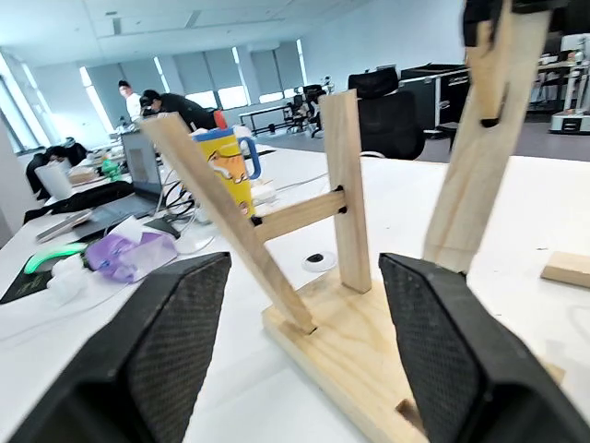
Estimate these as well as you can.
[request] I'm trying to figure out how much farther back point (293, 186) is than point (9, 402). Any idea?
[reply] Seen from the camera, point (293, 186) lies further off than point (9, 402) by about 53.9 cm.
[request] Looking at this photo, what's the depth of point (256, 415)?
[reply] Point (256, 415) appears at a camera distance of 24.1 cm.
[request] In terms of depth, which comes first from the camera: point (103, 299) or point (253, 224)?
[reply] Comparing point (103, 299) with point (253, 224), the nearer to the camera is point (253, 224).
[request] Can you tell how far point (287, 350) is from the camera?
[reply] From where the picture was taken, point (287, 350) is about 28.6 cm away.
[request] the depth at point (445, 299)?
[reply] The camera sees point (445, 299) at a depth of 6.2 cm.
